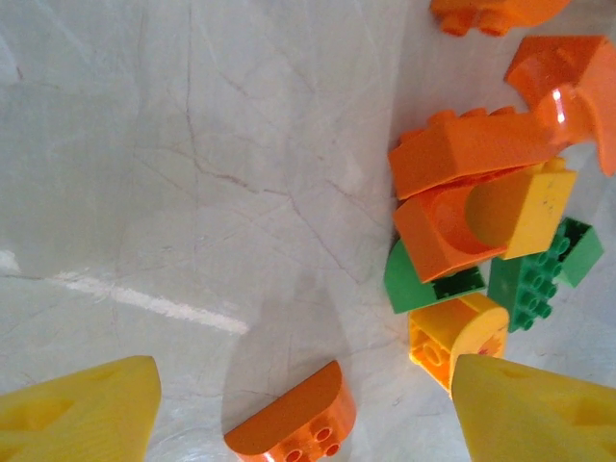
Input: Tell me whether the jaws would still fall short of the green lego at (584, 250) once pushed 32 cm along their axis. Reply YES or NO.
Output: NO
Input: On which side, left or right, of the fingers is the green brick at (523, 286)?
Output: right
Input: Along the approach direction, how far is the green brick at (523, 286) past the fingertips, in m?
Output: 0.104 m
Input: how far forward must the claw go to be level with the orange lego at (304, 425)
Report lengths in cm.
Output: 4.4 cm
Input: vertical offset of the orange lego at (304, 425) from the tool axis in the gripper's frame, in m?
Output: down by 0.077 m
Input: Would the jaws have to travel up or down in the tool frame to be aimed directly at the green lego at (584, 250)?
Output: down
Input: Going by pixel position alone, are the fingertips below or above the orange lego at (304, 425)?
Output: above
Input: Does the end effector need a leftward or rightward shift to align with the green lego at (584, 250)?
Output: right
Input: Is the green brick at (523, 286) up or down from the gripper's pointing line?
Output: down
